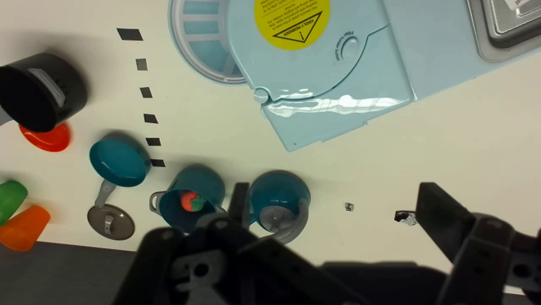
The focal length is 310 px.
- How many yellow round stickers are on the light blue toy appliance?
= There is one yellow round sticker.
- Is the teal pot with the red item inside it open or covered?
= Open, with no lid on
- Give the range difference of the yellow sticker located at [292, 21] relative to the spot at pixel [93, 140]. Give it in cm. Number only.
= -34.0
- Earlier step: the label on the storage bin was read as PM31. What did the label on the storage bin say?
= The storage bin label said PM31.
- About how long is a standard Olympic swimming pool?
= 50 metres
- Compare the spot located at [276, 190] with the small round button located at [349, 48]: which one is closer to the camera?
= small round button
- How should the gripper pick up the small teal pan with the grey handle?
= Grip it by the handle
